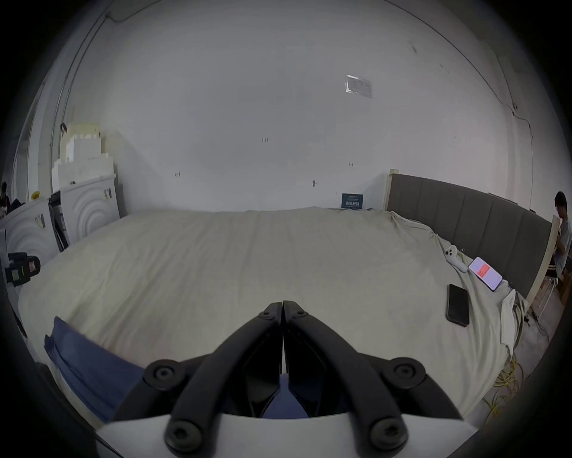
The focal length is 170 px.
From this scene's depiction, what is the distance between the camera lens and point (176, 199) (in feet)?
3.519

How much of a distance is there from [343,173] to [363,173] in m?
0.168

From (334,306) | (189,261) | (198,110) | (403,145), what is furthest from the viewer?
(403,145)

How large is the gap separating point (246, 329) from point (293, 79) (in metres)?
1.330

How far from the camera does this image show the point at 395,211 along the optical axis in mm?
1011

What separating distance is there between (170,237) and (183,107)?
950mm

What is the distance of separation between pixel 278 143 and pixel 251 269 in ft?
2.884

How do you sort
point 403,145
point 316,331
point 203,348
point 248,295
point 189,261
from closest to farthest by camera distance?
point 316,331, point 203,348, point 248,295, point 189,261, point 403,145

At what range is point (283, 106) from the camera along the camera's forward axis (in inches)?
36.67

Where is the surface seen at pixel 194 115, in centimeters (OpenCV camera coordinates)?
(-62.8, -78.1, 88.2)

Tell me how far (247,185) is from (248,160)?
6.50 inches

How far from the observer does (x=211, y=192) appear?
1086mm

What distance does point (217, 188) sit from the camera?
1.082 metres

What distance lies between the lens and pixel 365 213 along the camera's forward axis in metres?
1.011

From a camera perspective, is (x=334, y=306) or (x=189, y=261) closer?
(x=334, y=306)

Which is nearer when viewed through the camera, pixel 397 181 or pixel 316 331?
pixel 316 331

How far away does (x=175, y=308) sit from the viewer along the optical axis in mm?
293

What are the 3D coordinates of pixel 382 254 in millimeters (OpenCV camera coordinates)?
(344, 88, 537)

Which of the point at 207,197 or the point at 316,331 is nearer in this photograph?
the point at 316,331

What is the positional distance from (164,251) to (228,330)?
0.419 m

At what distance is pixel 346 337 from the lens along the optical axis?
26.4cm

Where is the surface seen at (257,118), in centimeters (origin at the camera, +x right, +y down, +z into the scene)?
(-18.5, -72.7, 94.7)

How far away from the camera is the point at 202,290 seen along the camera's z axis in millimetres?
361
